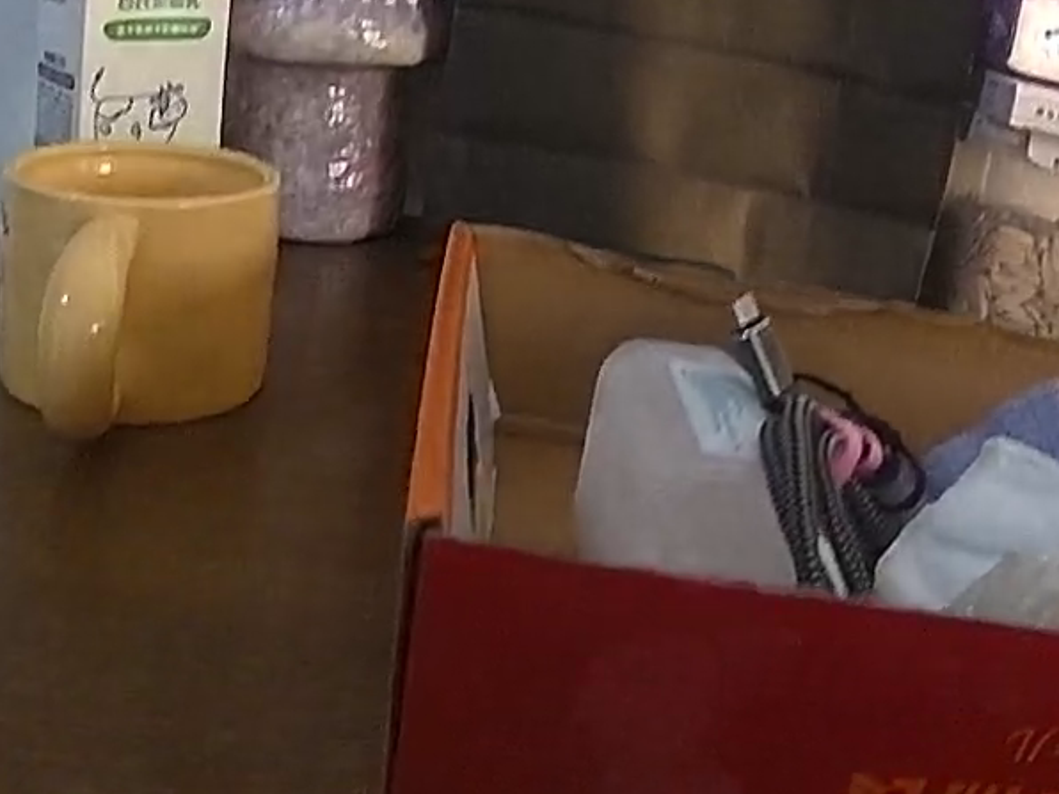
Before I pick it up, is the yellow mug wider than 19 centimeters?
no

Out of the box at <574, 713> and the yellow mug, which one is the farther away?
the yellow mug

